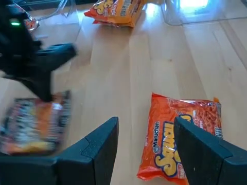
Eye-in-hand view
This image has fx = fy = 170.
Distance the end effector must still advance to draw even with the orange packet seen at (166, 146)? Tell me briefly. 0.098 metres or so.
can u tell if the orange packet seen at (166, 146) is left or right of gripper
Tell me briefly. Should be right.
Point the gripper at the orange packet seen at (166, 146): going by the camera picture, up or down? Answer in a sentence. The answer is down.
